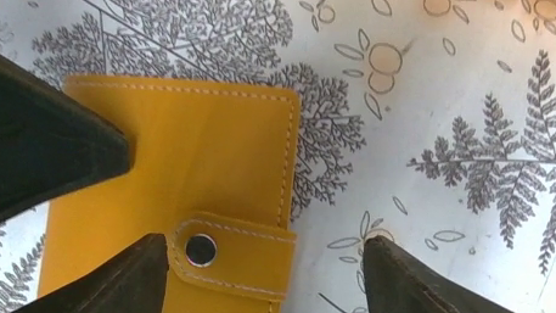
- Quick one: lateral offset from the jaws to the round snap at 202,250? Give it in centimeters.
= 1.8 left
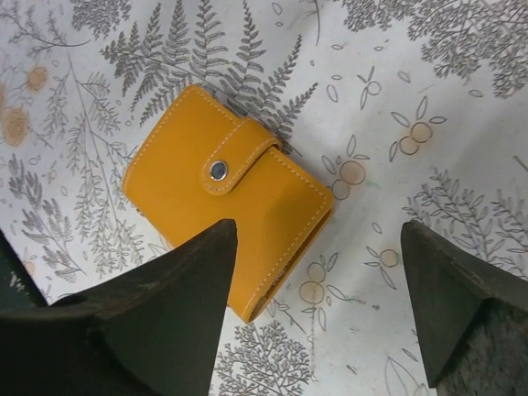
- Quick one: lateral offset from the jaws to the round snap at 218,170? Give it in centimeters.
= 4.8 left
